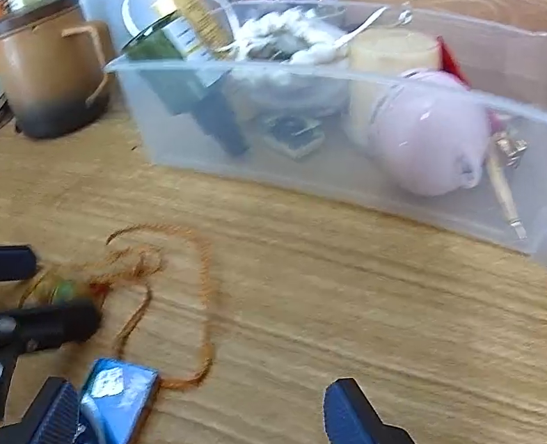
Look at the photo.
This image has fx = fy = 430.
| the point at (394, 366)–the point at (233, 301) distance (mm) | 73 |
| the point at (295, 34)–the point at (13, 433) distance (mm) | 240 |
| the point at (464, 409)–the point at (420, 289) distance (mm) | 57 |
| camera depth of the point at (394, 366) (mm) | 150 |
